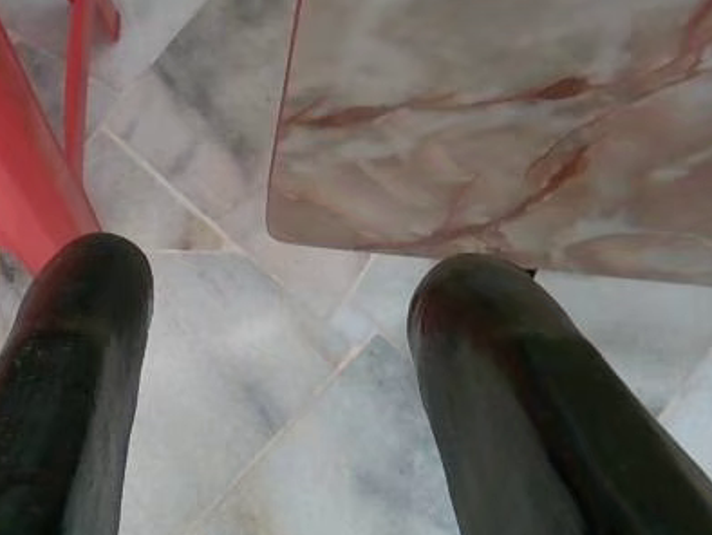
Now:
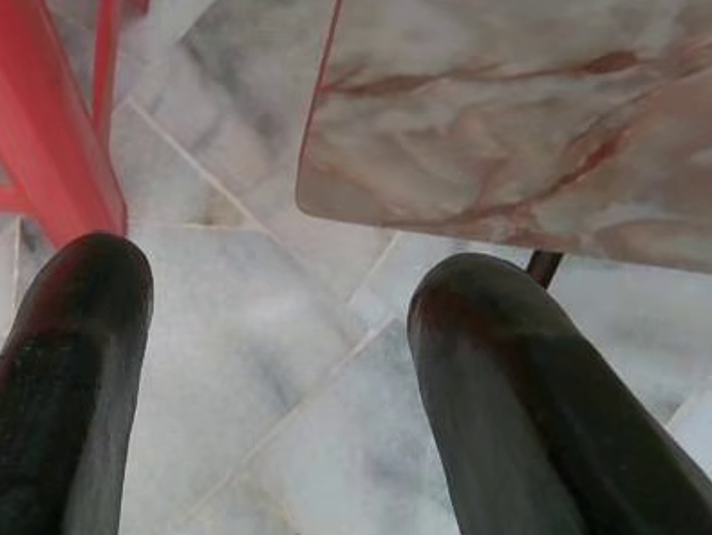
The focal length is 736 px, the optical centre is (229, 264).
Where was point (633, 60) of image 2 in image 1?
[586, 86]
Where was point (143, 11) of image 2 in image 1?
[114, 38]
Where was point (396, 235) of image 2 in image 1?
[371, 256]
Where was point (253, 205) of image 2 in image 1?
[231, 227]
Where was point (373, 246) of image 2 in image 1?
[351, 265]
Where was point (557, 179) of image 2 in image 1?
[522, 200]
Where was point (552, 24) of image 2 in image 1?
[503, 54]
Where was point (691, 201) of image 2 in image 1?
[655, 215]
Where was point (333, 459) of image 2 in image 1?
[320, 480]
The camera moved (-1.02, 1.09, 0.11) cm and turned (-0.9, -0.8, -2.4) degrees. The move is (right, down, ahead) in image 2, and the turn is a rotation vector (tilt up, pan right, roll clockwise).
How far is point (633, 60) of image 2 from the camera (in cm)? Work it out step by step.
Match in image 1: (586, 86)
Lens distortion: small
Corrected for the turn = (586, 86) rotated by (0.9, 0.8, 2.4) degrees = (608, 88)
Parallax in y = 88 − 60 = 28 px
Pixels from centre = 88 − 264 = -176 px
Depth = (focal length × move down − pixels from centre × move ahead) ÷ parallax = (736 × 1.09 − (-176) × 0.11) ÷ 28 = (802.24 − (-19.36)) ÷ 28 = 821.6 ÷ 28 = 29.3 cm
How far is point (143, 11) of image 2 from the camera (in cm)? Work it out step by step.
Match in image 1: (114, 38)
Lens distortion: small
Corrected for the turn = (114, 38) rotated by (0.9, 0.8, 2.4) degrees = (134, 21)
Parallax in y = 21 − 11 = 10 px
Pixels from centre = 21 − 264 = -243 px
Depth = (focal length × move down − pixels from centre × move ahead) ÷ parallax = (736 × 1.09 − (-243) × 0.11) ÷ 10 = (802.24 − (-26.73)) ÷ 10 = 828.97 ÷ 10 = 82.9 cm
